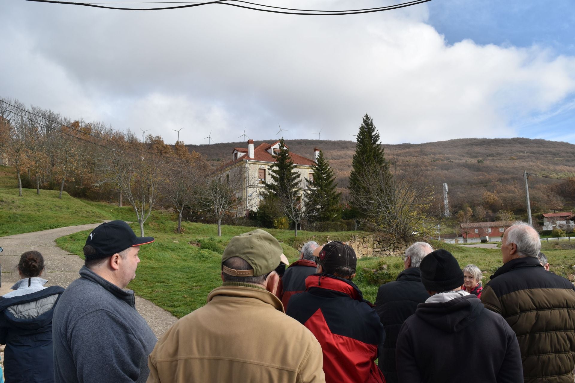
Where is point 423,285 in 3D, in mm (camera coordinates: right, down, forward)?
(1159, 806, 3162)

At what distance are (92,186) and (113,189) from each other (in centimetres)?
458

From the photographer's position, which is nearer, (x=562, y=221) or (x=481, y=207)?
(x=562, y=221)

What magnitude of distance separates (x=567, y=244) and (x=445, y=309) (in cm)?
3001

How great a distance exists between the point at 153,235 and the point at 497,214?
62.9 meters

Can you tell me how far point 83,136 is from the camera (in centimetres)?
5812

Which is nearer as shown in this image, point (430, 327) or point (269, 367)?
point (269, 367)

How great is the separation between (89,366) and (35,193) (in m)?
43.5

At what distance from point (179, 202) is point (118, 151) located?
659 cm

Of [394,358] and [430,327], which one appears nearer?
[430,327]

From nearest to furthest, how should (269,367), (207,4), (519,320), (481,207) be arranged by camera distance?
1. (269,367)
2. (519,320)
3. (207,4)
4. (481,207)

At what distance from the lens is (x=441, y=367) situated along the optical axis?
2207 millimetres

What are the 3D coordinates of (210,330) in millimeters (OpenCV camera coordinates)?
(-331, 602, 1602)

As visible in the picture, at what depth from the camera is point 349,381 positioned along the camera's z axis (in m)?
2.48

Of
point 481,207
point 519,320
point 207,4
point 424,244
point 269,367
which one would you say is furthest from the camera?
point 481,207

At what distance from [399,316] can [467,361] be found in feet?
2.93

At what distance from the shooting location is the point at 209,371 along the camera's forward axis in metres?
1.57

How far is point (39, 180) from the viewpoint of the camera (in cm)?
4072

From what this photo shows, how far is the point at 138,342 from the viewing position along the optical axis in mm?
2105

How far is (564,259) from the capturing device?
37.4ft

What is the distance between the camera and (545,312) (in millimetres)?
2775

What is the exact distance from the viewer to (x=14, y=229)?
70.8 ft

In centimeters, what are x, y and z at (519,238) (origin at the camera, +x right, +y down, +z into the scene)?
(191, 39, 305)
